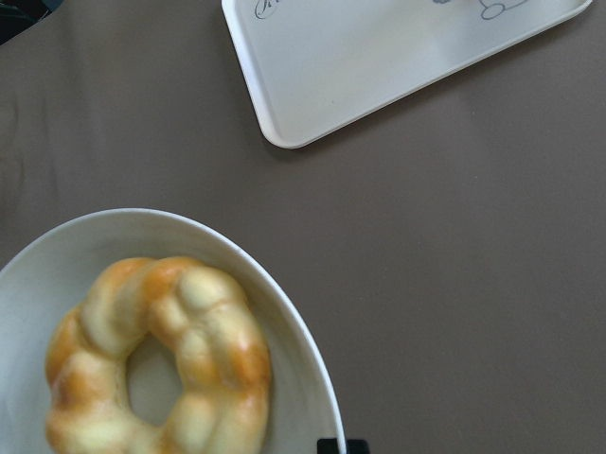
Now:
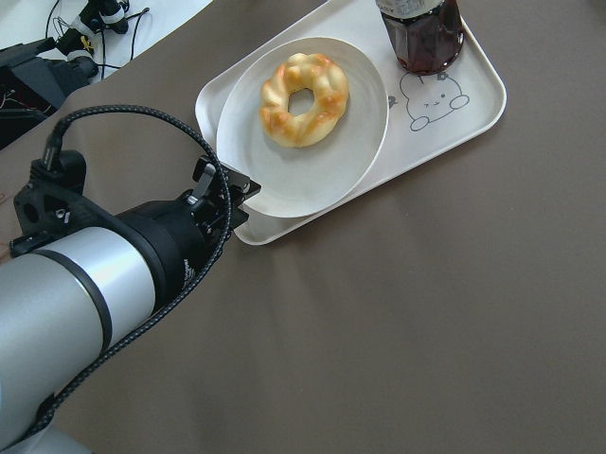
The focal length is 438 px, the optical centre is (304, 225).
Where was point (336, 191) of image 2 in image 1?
[389, 88]
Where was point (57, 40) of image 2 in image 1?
out of view
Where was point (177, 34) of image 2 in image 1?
out of view
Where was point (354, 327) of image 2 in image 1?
[405, 242]
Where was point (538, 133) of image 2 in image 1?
out of view
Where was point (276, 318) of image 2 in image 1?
[309, 233]
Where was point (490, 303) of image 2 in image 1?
[576, 210]
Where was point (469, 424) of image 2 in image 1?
[547, 350]
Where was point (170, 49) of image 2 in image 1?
out of view
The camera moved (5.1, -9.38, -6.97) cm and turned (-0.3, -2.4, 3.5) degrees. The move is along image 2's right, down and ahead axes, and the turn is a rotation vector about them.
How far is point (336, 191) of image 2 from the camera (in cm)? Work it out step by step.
Same point in image 1: (389, 88)
Lens distortion: small
Without the rotation = (389, 88) rotated by (0.3, 2.4, -3.5) degrees = (400, 79)
Parallax in y = 79 − 191 = -112 px
Pixels from centre = 79 − 225 = -146 px
Depth = (focal length × move down − pixels from centre × move ahead) / parallax = (438 × (-9.38) − (-146) × (-6.97)) / (-112) = (-4108.44 − 1017.62) / (-112) = -5126.06 / (-112) = 45.8 cm
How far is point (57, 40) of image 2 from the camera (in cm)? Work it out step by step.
Same point in image 1: out of view, so can't triangulate
Estimated depth ≈ 80.3 cm
